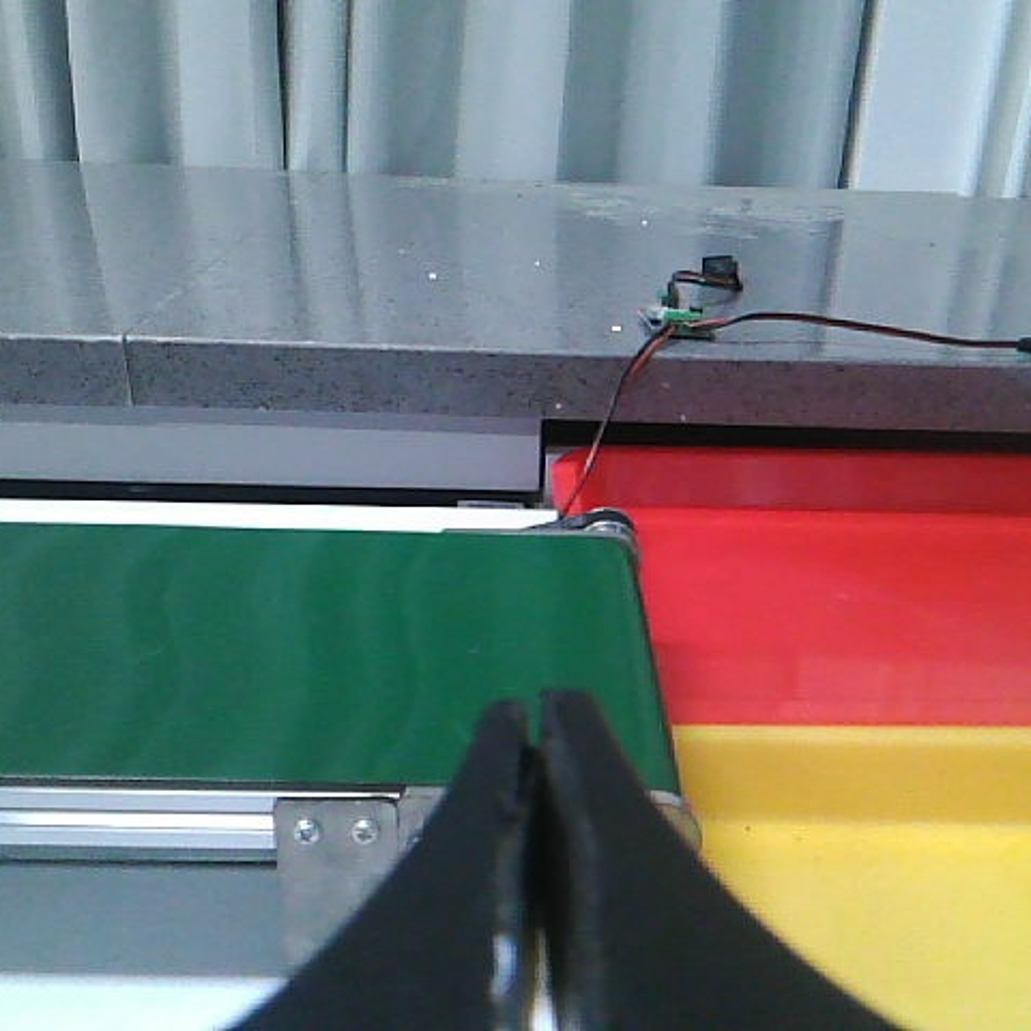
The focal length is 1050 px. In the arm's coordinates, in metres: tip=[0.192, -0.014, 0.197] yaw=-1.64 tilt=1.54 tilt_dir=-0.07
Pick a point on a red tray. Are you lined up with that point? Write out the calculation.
Red tray: at (828, 585)
Spot straight below the gripper: below the image
Gap right in the image ≈ 0.145 m
Gap up in the image ≈ 0.377 m
Image right, in the arm's axes = (cos(yaw), sin(yaw)) = (cos(-1.64), sin(-1.64)) = (-0.069, -0.998)
Image up, in the arm's axes = (-sin(yaw), cos(yaw)) = (0.998, -0.069)
Move = gap right * image right + gap up * image up = 0.145 * (-0.069, -0.998) + 0.377 * (0.998, -0.069) = (0.366, -0.171) m
New position = tip + move = (0.192, -0.014) + (0.366, -0.171) = (0.558, -0.185) m
Length of the move = sqrt(0.366^2 + (-0.171)^2) = 0.404 m
Lined up (within 0.02 m)? 0.404 >= 0.02, so no
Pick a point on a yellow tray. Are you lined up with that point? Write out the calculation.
Yellow tray: at (976, 875)
Spot straight below the gripper: below the image
Gap right in the image ≈ 0.146 m
Gap up in the image ≈ 0.185 m
Image right, in the arm's axes = (cos(yaw), sin(yaw)) = (cos(-1.64), sin(-1.64)) = (-0.069, -0.998)
Image up, in the arm's axes = (-sin(yaw), cos(yaw)) = (0.998, -0.069)
Move = gap right * image right + gap up * image up = 0.146 * (-0.069, -0.998) + 0.185 * (0.998, -0.069) = (0.175, -0.158) m
New position = tip + move = (0.192, -0.014) + (0.175, -0.158) = (0.367, -0.172) m
Length of the move = sqrt(0.175^2 + (-0.158)^2) = 0.236 m
Lined up (within 0.02 m)? 0.236 >= 0.02, so no
